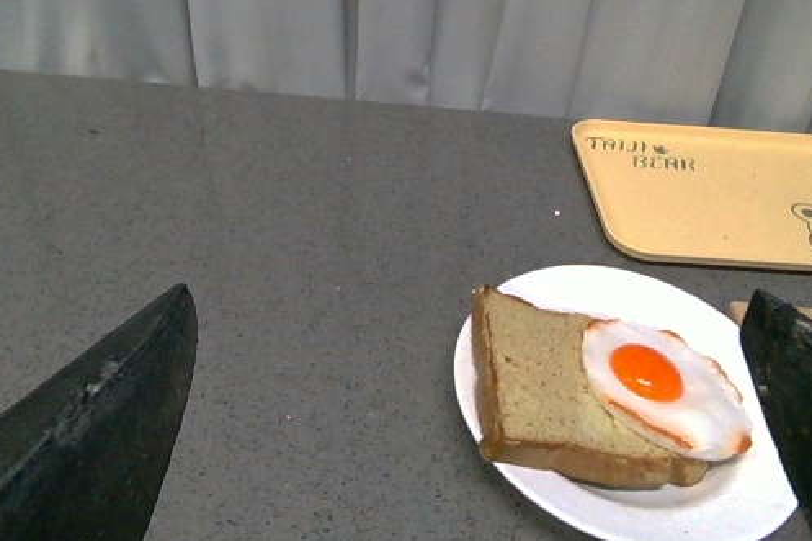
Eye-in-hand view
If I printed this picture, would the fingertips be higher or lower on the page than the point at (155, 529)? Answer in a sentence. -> In the picture, the fingertips appear higher than the point at (155, 529).
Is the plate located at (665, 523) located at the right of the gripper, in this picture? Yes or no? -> yes
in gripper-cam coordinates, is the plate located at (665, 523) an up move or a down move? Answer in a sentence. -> From the wrist cam's viewpoint, getting the tool on the plate located at (665, 523) means going down.
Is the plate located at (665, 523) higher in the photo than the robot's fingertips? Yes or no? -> No.
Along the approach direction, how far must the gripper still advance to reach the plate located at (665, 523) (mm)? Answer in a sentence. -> For the fingertips to be even with the plate located at (665, 523), the arm must advance 118 millimetres.
